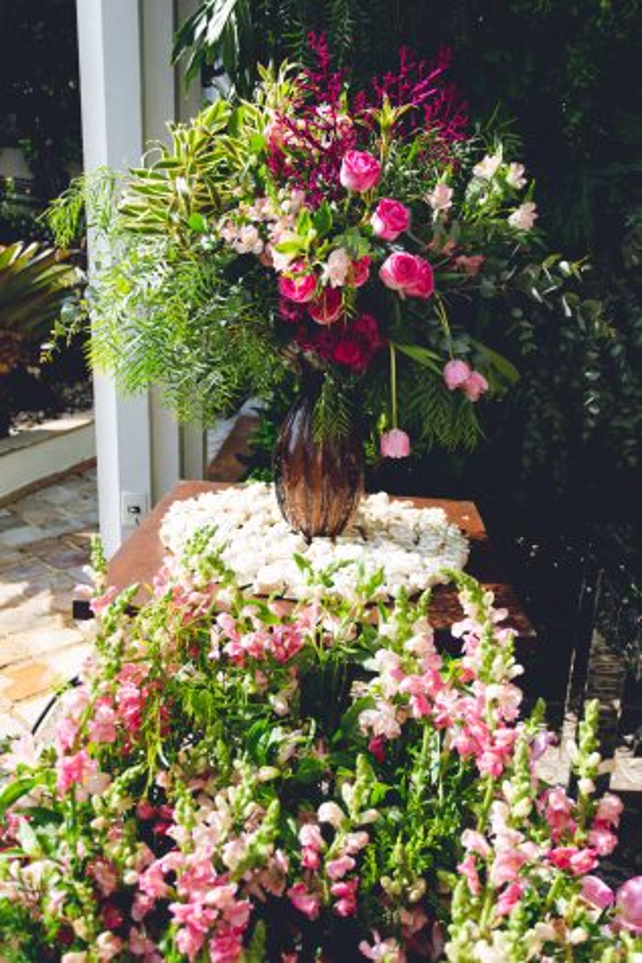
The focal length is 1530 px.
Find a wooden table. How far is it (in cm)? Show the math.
Pixel: (442, 607)
Opposite edges: (122, 546), (503, 574)
Size in pixels = sqrt((503 - 122)**2 + (574 - 546)**2) = 382 px
Physical size ~ 69.2 cm
Distance = focal length * physical size / size in pixels = 1530 * 69.2 / 382 = 277.2 cm
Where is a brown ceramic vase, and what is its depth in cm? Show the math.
Pixel: (316, 469)
Opposite edges: (304, 374), (325, 536)
Size in pixels = sqrt((325 - 304)**2 + (536 - 374)**2) = 163 px
Physical size ~ 29.5 cm
Distance = focal length * physical size / size in pixels = 1530 * 29.5 / 163 = 276.9 cm
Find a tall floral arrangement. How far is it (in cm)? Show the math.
Pixel: (329, 256)
Opposite edges: (61, 219), (580, 268)
Size in pixels = sqrt((580 - 61)**2 + (268 - 219)**2) = 521 px
Physical size ~ 89.8 cm
Distance = focal length * physical size / size in pixels = 1530 * 89.8 / 521 = 263.7 cm
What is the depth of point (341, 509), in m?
2.778
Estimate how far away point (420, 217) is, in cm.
263.3
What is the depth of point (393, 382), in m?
2.613
